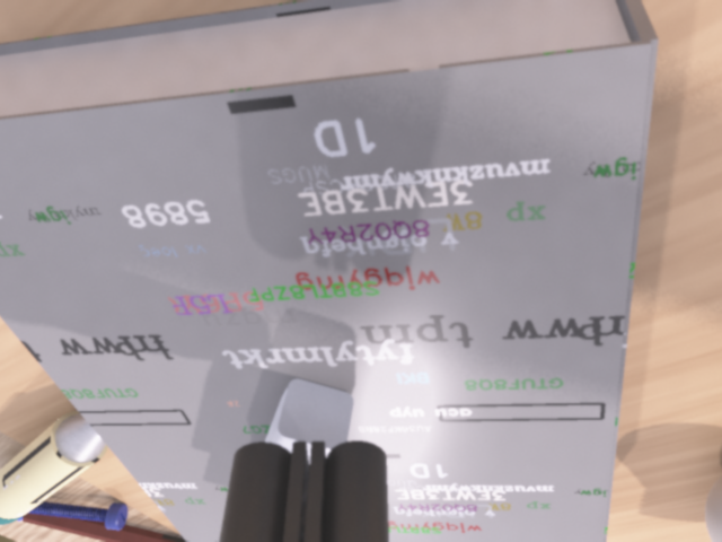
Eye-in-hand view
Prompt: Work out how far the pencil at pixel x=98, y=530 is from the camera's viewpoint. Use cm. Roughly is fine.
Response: 27

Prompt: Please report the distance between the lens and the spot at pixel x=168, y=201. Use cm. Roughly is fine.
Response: 11

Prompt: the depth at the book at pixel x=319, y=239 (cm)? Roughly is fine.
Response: 11

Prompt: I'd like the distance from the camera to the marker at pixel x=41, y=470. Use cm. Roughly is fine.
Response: 21

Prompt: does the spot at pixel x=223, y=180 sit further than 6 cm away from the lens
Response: yes

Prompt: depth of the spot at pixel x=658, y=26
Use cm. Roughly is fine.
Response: 11

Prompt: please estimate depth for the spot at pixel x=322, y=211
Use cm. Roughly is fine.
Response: 10

